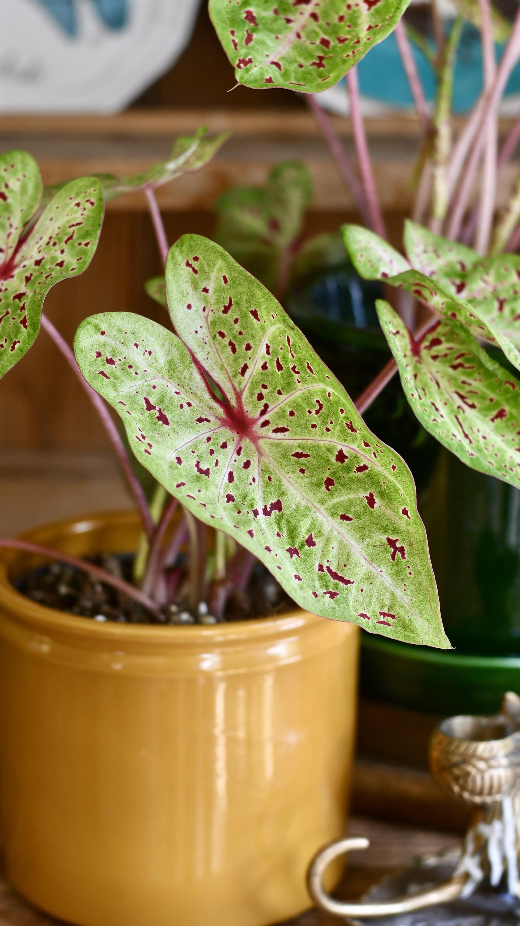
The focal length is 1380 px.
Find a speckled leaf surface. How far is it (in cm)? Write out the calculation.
Pixel: (266, 443)
Opposite edges: (125, 313), (441, 646)
Size in the image = sqrt((441 - 125)^2 + (646 - 313)^2) = 459 px
True size: about 15.5 cm
Distance from the camera = focal length * true size / size in the image = 1380 * 15.5 / 459 = 46.6 cm
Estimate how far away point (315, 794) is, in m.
0.574
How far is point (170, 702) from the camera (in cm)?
53.2
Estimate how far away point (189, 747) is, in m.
0.538
